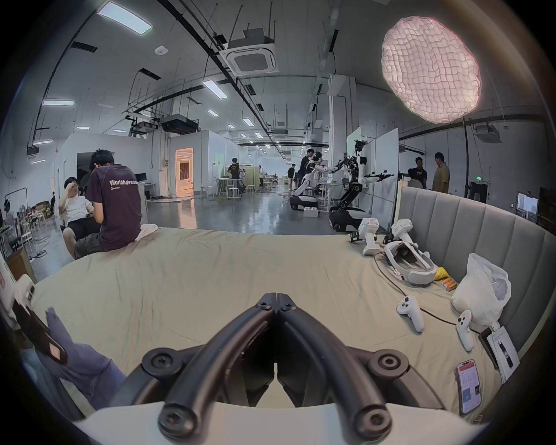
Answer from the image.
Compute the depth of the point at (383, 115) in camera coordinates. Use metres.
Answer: 5.101 m.
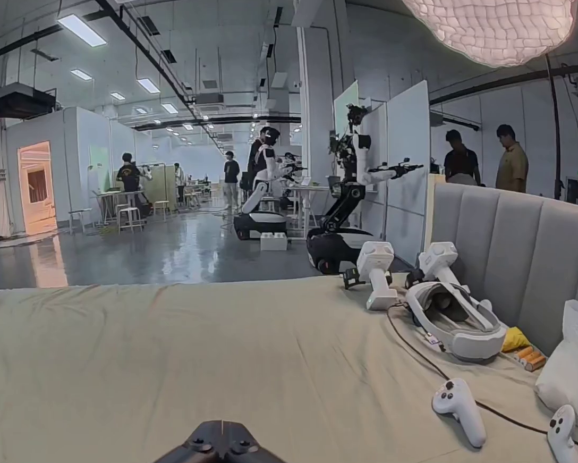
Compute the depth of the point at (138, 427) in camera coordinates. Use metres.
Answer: 0.329 m.
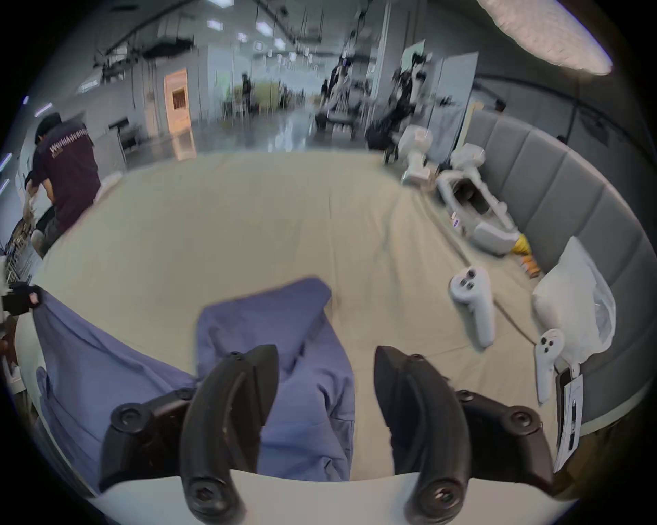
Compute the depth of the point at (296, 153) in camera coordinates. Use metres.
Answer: 0.638 m.
